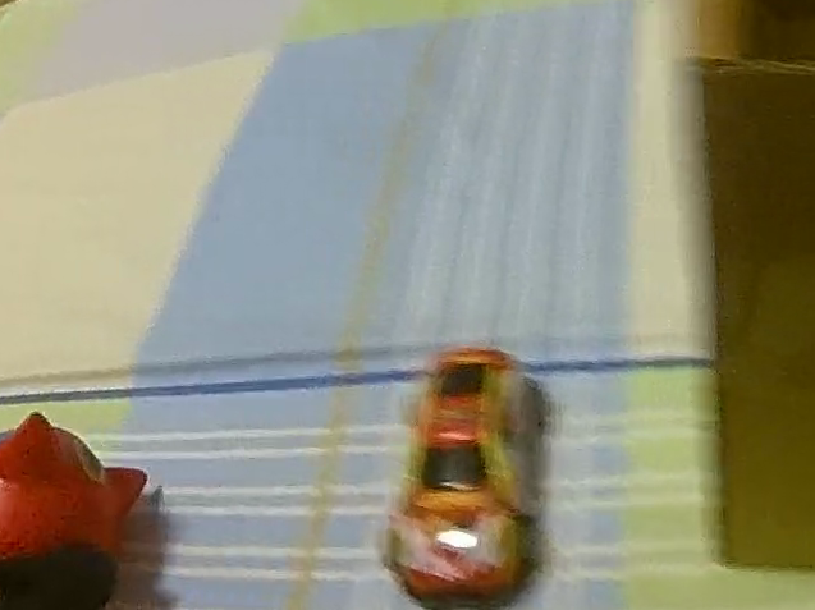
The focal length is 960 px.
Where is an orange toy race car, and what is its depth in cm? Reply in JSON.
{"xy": [459, 544], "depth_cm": 20.0}
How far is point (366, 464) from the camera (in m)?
0.237
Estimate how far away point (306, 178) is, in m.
0.309
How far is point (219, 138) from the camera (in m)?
0.338
